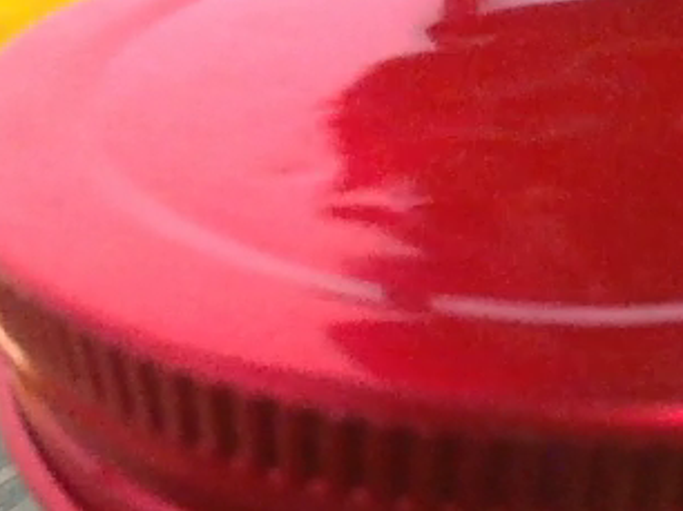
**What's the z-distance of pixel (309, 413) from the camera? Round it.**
4 cm

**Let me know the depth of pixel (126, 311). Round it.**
4 cm

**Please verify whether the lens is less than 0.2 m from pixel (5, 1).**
No

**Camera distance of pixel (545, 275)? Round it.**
4 cm

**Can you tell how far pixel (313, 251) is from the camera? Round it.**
5 cm

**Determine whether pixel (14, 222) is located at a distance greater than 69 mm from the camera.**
No

